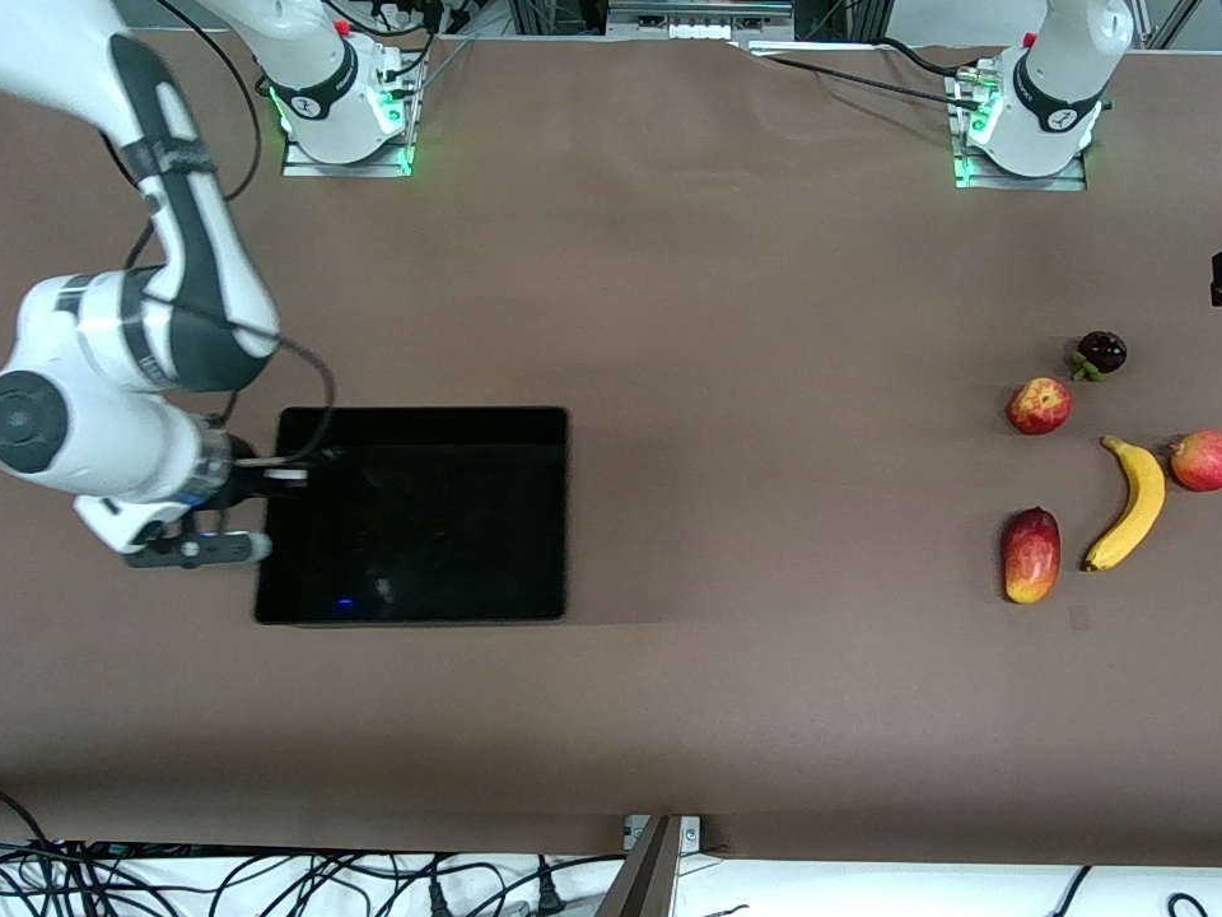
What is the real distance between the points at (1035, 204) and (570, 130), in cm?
70.9
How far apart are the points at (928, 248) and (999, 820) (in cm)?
77.1
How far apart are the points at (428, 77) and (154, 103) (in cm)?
79.5
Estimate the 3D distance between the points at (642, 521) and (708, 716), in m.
0.257
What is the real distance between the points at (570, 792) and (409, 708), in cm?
22.3
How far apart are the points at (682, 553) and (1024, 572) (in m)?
0.422
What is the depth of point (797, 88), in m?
1.287
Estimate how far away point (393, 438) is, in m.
1.115
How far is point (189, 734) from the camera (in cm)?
99.4
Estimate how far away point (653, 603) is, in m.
1.049
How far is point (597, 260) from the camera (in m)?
1.211
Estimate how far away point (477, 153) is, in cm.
127.1
